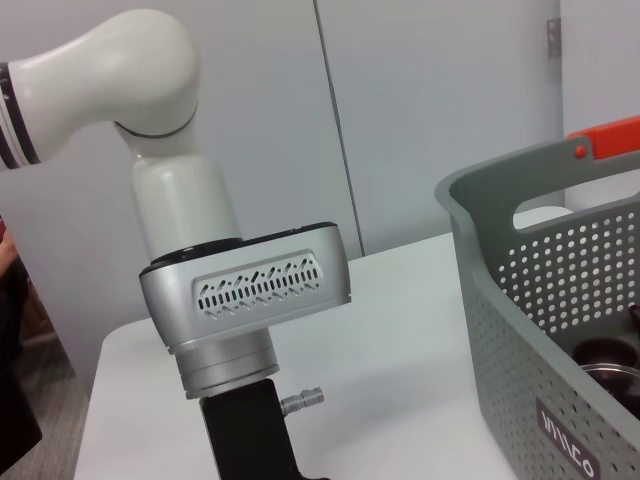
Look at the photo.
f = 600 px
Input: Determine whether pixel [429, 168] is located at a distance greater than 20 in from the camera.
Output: Yes.
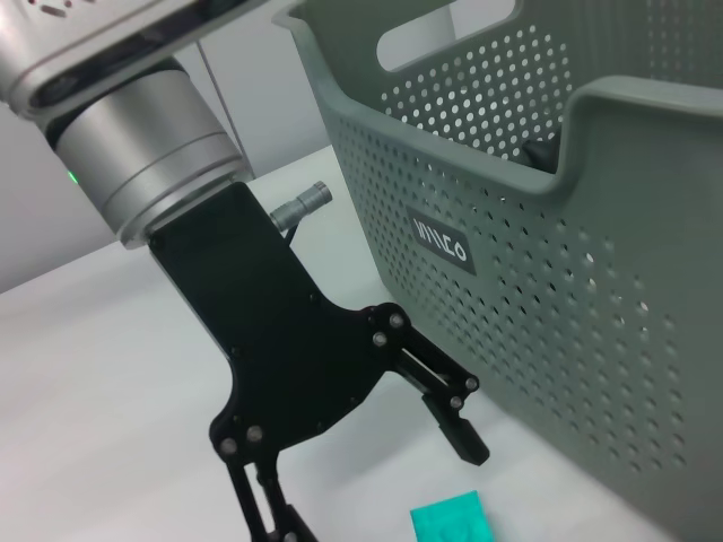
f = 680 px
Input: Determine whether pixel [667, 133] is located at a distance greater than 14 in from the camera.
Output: No.
